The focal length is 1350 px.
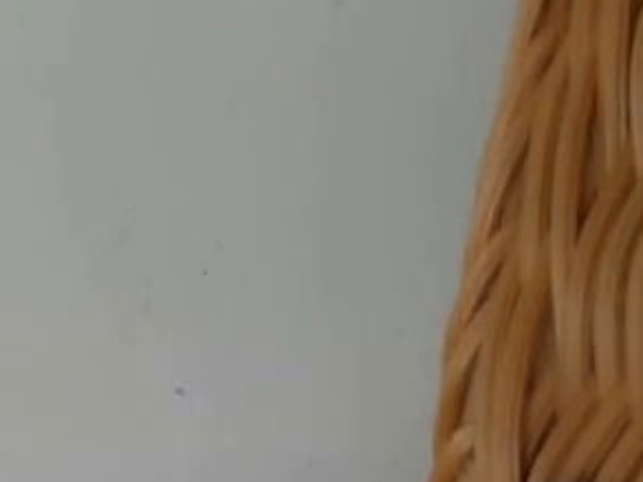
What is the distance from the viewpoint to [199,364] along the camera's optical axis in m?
0.20

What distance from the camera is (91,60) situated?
0.647 ft

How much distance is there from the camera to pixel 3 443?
0.19 metres

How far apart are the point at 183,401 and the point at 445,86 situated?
6.2cm

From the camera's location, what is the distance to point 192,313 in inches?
8.02

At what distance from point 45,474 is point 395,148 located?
0.235 feet

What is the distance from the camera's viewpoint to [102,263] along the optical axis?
19.8cm

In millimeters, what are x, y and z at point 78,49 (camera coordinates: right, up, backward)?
(-36, 28, -196)

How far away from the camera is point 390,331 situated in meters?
0.21

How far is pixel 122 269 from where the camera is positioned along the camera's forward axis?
0.653ft

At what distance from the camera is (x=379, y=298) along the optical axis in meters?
0.21

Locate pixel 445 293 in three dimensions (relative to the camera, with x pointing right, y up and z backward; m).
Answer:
(0.019, -0.008, -0.212)

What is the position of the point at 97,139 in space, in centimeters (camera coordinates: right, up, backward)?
(-3.3, 1.5, -19.8)

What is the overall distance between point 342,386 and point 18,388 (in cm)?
5.1

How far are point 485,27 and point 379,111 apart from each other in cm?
2.0

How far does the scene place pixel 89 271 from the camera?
197 millimetres

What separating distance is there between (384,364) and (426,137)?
36mm
